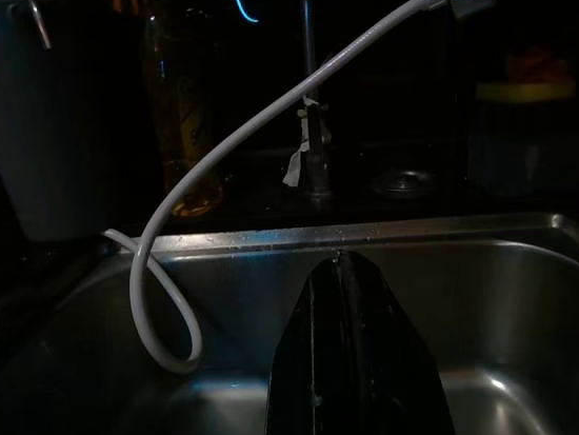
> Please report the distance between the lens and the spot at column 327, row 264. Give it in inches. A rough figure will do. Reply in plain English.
The spot at column 327, row 264 is at a depth of 4 in.
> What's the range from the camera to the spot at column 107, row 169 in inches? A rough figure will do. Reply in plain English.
The camera is separated from the spot at column 107, row 169 by 19 in.
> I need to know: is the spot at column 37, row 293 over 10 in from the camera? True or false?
True
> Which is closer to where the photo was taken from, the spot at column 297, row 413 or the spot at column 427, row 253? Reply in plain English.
Of the two, the spot at column 297, row 413 and the spot at column 427, row 253, the one nearest the camera is the spot at column 297, row 413.
